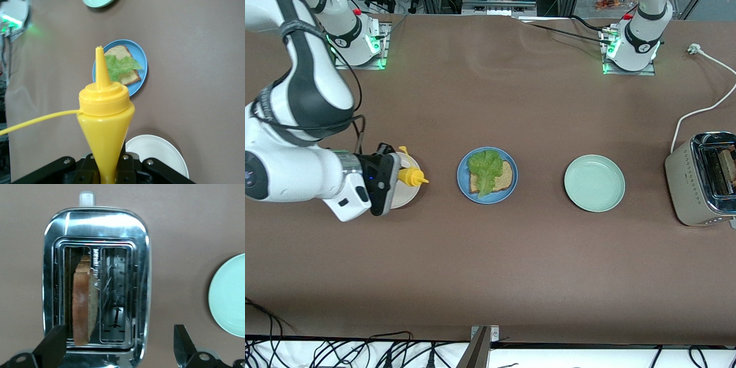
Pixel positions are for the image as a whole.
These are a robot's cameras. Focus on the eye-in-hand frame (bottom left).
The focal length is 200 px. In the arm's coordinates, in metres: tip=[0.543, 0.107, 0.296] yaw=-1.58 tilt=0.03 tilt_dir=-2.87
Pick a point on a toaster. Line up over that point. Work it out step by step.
Toaster: at (136, 230)
Going straight down, the gripper lands at: (124, 286)
Offset right in the image ≈ 0.017 m
Offset up in the image ≈ 0.080 m
Image right, in the arm's axes = (cos(yaw), sin(yaw)) = (cos(-1.58), sin(-1.58)) = (-0.009, -1.000)
Image up, in the arm's axes = (-sin(yaw), cos(yaw)) = (1.000, -0.009)
Move = offset right * image right + offset up * image up = 0.017 * (-0.009, -1.000) + 0.080 * (1.000, -0.009) = (0.080, -0.018) m
New position = tip + move = (0.543, 0.107) + (0.080, -0.018) = (0.623, 0.089) m
Distance to move = sqrt(0.080^2 + (-0.018)^2) = 0.082 m
Lined up before moving (within 0.02 m)? 0.082 >= 0.02, so no
